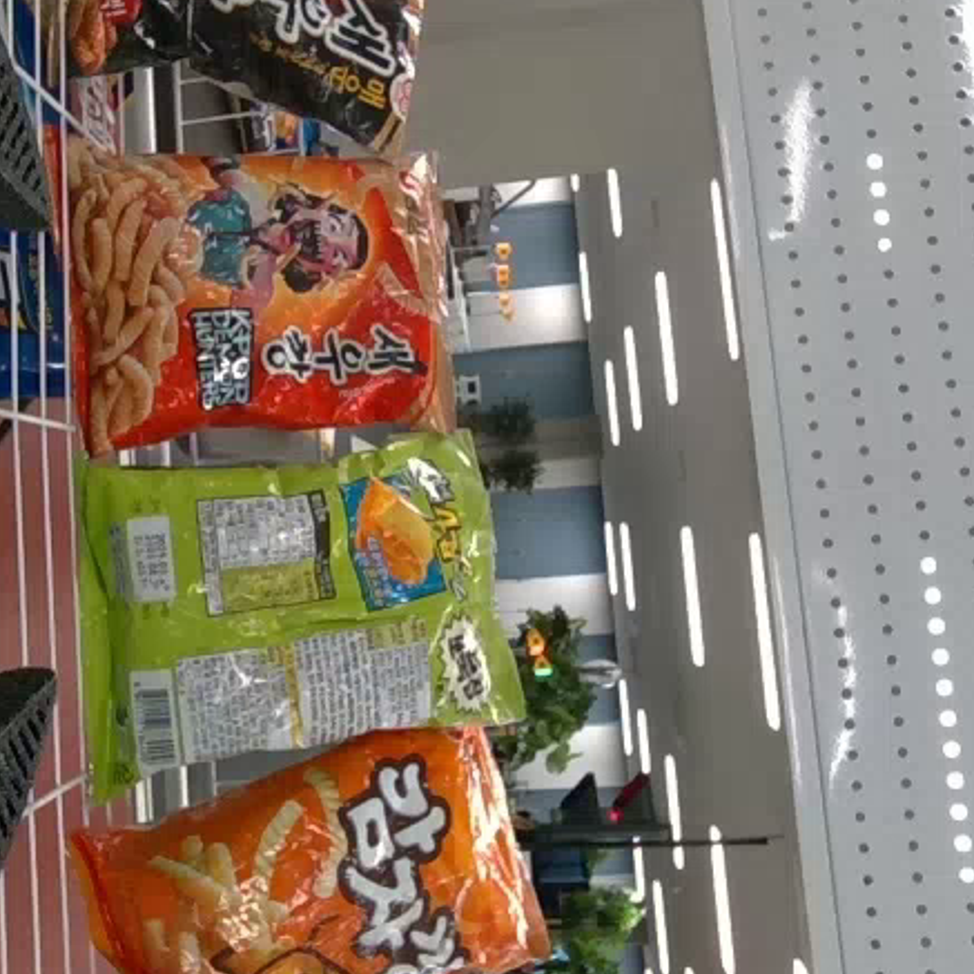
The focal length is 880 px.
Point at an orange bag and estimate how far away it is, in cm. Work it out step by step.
Position in the image: (364, 863)
Opposite edges: (105, 954), (510, 831)
Span in pixels = √((510 − 105)² + (954 − 831)²) = 423 px
True span ≈ 21.1 cm
Distance from the camera = focal length × true span / span in pixels = 880 × 21.1 / 423 = 43.9 cm
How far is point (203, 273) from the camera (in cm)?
44.2
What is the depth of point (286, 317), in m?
0.46
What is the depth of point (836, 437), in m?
0.47
